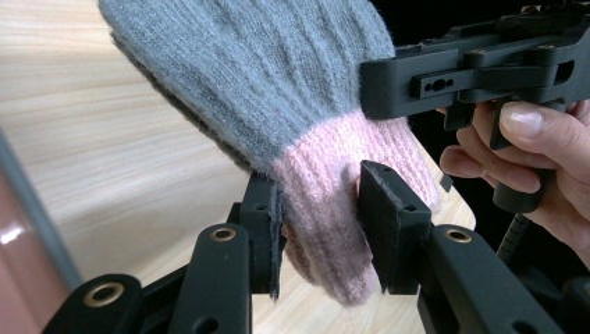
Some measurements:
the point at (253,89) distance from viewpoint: 10cm
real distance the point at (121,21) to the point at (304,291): 23cm
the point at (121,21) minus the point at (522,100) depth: -6cm
